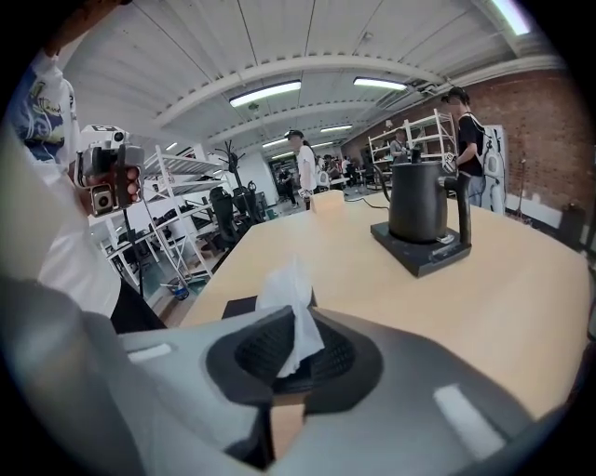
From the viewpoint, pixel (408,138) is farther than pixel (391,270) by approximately 227.1 cm.
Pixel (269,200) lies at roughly 572.7 cm from the camera.
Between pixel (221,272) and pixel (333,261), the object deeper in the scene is pixel (221,272).
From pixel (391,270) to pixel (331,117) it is 537.2 cm.
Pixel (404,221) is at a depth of 23.2 cm.
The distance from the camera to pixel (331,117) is 370.1 cm.
